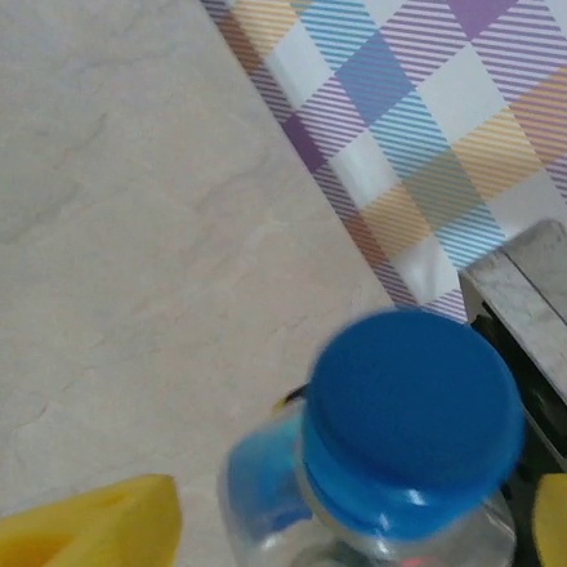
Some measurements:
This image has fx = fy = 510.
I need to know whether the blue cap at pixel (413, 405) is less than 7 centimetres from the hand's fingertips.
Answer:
Yes.
